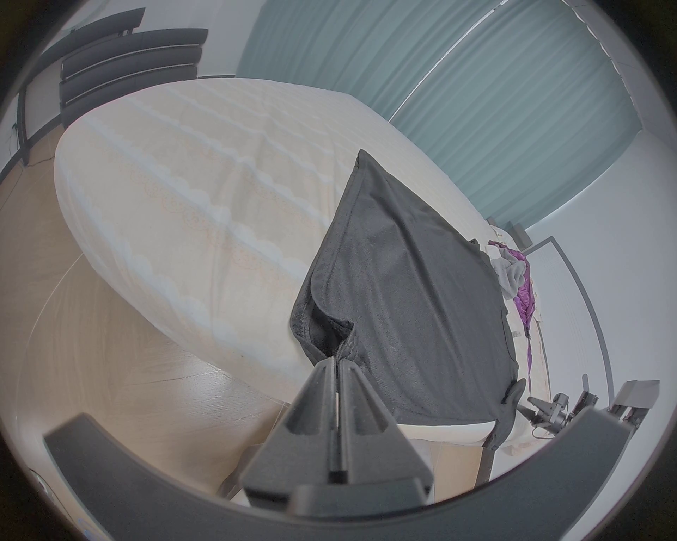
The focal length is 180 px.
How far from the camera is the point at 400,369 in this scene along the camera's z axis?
158 mm

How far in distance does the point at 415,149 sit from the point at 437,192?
0.46m

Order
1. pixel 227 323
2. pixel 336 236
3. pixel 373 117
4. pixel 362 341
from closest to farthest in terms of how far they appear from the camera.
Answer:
pixel 227 323, pixel 362 341, pixel 336 236, pixel 373 117

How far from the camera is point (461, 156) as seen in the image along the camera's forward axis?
1208mm

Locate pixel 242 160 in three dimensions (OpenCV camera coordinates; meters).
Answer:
(-0.111, -0.128, 0.177)

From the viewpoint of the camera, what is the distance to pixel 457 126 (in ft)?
3.44

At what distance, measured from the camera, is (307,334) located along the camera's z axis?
0.13m

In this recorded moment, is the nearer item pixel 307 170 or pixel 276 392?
pixel 276 392

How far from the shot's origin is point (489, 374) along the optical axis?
239 mm

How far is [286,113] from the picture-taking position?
0.977 feet

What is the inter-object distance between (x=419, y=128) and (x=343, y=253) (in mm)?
1647

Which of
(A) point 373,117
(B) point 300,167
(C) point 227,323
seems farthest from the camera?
(A) point 373,117

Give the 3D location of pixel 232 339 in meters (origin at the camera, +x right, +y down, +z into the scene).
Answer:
(-0.076, 0.050, 0.117)

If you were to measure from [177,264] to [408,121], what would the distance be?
1.74 m

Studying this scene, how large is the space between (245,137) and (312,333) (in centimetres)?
26.2

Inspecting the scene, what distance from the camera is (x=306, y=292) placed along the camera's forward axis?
5.86 inches

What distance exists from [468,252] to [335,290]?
45.0cm

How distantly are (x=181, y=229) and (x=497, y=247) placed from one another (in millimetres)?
996

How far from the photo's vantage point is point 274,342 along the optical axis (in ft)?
0.42

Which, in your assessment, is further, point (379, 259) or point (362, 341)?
point (379, 259)

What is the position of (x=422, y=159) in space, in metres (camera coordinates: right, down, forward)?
(0.433, -0.568, 0.792)

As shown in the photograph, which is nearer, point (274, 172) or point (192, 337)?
point (192, 337)

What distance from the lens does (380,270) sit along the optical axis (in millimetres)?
202
